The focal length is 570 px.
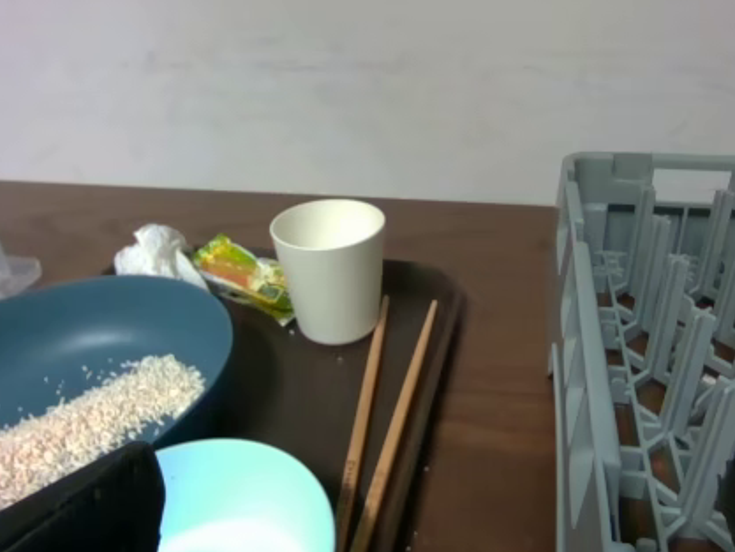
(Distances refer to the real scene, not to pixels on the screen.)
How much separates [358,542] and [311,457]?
64 millimetres

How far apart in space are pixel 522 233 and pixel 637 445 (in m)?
0.29

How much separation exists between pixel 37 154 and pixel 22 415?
0.49m

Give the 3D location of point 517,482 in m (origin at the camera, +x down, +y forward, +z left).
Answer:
(0.108, 0.290, -0.078)

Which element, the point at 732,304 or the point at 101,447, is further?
the point at 732,304

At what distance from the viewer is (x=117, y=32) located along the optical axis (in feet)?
2.10

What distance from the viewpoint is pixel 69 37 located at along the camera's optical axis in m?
0.66

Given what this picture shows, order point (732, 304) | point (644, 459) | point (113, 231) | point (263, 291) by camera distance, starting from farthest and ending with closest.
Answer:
point (113, 231) > point (263, 291) > point (732, 304) > point (644, 459)

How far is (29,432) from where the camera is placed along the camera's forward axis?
0.35 metres

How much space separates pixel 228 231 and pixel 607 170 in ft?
1.20

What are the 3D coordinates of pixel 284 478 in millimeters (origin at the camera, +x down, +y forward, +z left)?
(89, 257, 36)

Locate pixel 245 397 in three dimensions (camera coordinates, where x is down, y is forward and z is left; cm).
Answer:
(7.6, 36.6, 7.4)

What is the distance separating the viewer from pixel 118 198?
0.69 metres

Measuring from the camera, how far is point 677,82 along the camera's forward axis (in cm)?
50.5

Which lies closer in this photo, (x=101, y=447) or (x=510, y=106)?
(x=101, y=447)

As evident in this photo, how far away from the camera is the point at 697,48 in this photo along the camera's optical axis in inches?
19.21

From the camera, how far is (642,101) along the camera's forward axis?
0.52 metres

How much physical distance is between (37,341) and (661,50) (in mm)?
555

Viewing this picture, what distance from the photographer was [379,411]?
0.34 m

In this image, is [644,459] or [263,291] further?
[263,291]

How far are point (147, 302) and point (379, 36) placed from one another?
0.34 m

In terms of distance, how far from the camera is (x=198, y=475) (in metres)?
0.27

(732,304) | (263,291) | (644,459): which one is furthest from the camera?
(263,291)
